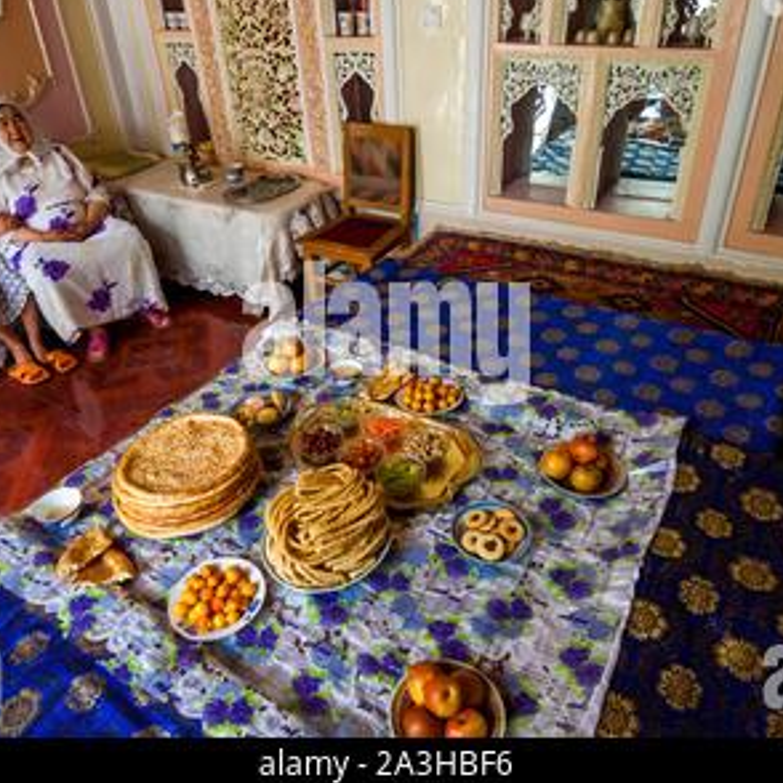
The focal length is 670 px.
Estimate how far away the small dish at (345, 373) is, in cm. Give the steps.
Endpoints: (328, 370), (366, 370)
Actual size ≈ 10.8 cm
Apparent size = 366 − 328 = 38 px
Depth = focal length × actual size ÷ apparent size = 670 × 10.8 ÷ 38 = 190.4 cm
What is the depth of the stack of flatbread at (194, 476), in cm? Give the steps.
Endpoints: (110, 475), (260, 475)
Actual size ≈ 32.0 cm
Apparent size = 260 − 110 = 150 px
Depth = focal length × actual size ÷ apparent size = 670 × 32.0 ÷ 150 = 142.9 cm
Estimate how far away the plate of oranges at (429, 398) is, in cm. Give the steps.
Endpoints: (394, 394), (465, 397)
Actual size ≈ 18.7 cm
Apparent size = √((465 − 394)² + (397 − 394)²) = 71 px
Depth = focal length × actual size ÷ apparent size = 670 × 18.7 ÷ 71 = 176.5 cm
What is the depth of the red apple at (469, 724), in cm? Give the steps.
Endpoints: (444, 728), (489, 728)
Actual size ≈ 6.9 cm
Apparent size = 489 − 444 = 45 px
Depth = focal length × actual size ÷ apparent size = 670 × 6.9 ÷ 45 = 102.7 cm
